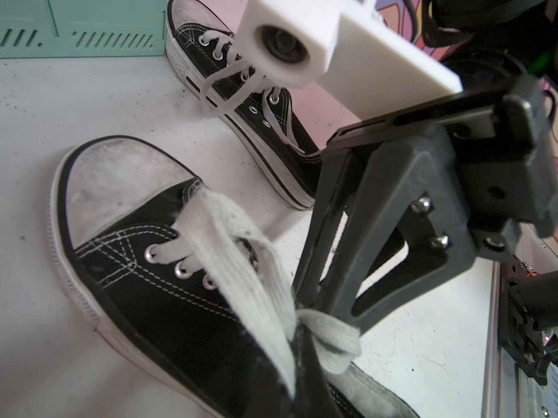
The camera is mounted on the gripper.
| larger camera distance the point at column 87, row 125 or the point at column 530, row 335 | point at column 530, row 335 |
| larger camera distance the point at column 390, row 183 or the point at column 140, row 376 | point at column 140, row 376 |
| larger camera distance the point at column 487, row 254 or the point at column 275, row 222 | point at column 275, row 222 |
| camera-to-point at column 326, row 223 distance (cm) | 11.1 |
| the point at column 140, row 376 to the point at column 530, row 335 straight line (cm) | 43.1 |
